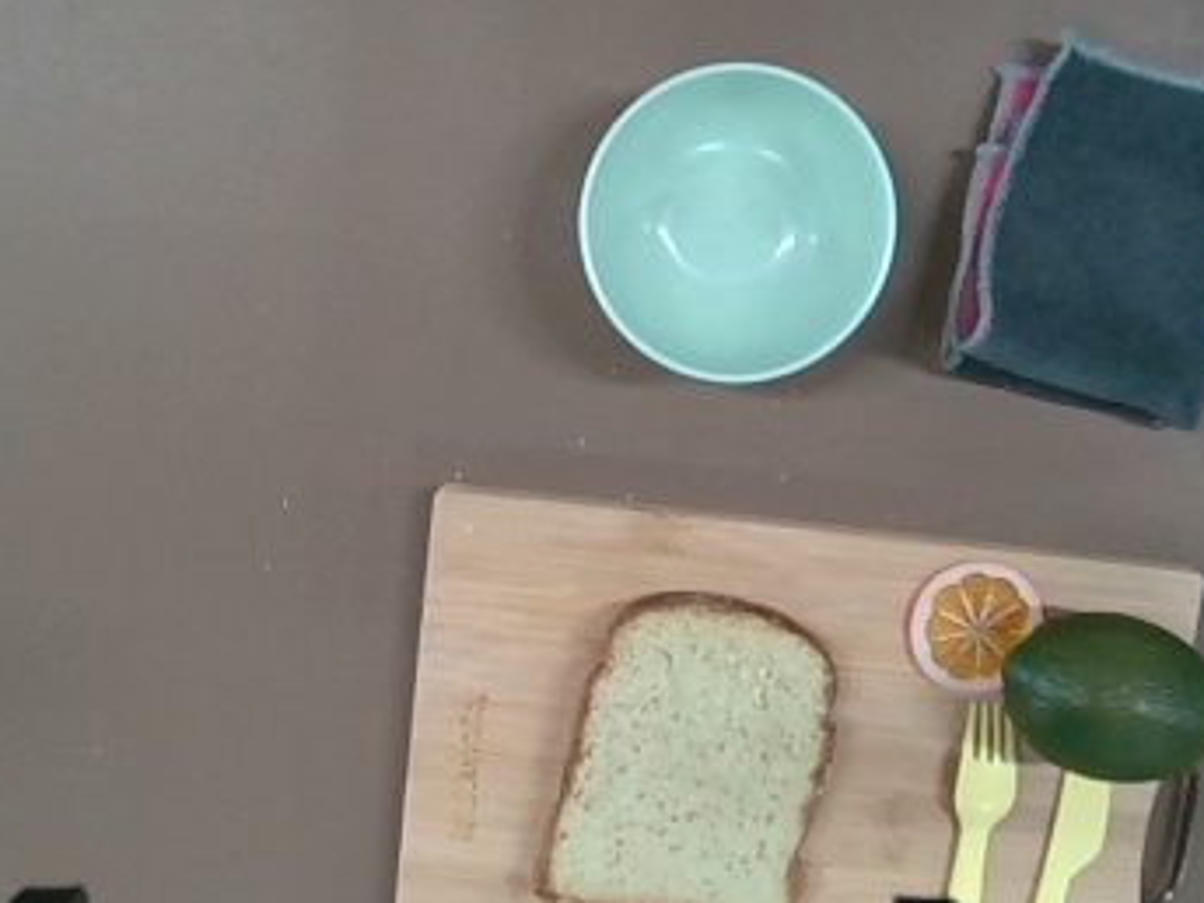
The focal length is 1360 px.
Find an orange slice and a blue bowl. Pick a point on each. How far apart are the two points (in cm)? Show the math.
Orange slice: at (978, 607), depth ≈ 56.9 cm
Blue bowl: at (736, 218), depth ≈ 55.1 cm
Difference in the image plane ≈ 19.1 cm
Depth difference = 56.9 - 55.1 = 1.8 cm
Distance = √(difference in the image plane² + depth difference²) = √(19.1² + 1.8²) = 19.2 cm
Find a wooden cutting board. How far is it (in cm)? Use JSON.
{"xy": [533, 572], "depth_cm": 57.2}
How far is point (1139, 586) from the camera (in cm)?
57.3
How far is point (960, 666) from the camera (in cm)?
57.3
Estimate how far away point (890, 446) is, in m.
0.577
